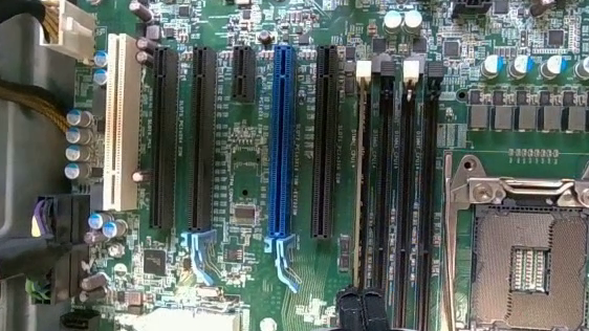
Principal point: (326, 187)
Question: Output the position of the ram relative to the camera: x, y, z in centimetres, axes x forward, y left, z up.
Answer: (19.4, -1.6, 0.1)

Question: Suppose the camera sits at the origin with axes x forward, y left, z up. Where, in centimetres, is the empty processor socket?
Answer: (18.7, -9.4, -3.4)

